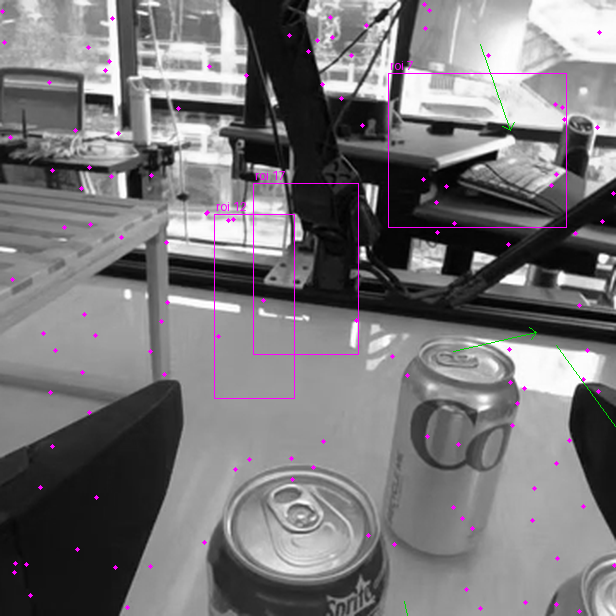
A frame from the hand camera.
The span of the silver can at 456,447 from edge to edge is 0.06 metres.
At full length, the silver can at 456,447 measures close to 0.13 metres.
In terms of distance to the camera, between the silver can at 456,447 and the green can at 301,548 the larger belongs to the silver can.
